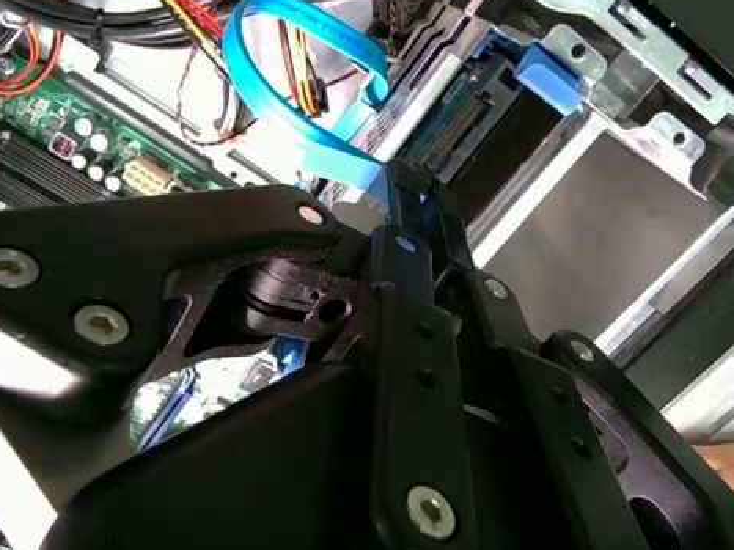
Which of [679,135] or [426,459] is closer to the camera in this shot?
[426,459]

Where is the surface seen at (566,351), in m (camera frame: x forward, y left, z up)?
(0.114, -0.037, -0.014)

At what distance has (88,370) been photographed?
0.220 ft

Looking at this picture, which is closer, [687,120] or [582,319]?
[687,120]

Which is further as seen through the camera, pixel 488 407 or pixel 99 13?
pixel 99 13

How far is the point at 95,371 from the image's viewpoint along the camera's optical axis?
67 millimetres

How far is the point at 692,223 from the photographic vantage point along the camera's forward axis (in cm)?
16.7

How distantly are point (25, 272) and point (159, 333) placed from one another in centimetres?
1.7

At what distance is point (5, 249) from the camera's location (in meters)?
0.074

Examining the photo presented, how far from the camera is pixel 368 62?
0.633 ft

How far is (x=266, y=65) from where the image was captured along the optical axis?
10.95 inches

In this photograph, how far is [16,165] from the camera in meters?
0.294

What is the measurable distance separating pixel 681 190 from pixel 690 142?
0.102 ft

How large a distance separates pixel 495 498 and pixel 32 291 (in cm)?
6.2

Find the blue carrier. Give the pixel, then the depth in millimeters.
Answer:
[557, 74], 144 millimeters

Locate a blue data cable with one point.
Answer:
(307,44)

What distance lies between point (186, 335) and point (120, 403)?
0.090 feet

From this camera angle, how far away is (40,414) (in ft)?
0.230

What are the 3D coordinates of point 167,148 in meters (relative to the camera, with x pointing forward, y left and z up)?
(0.301, 0.097, 0.062)
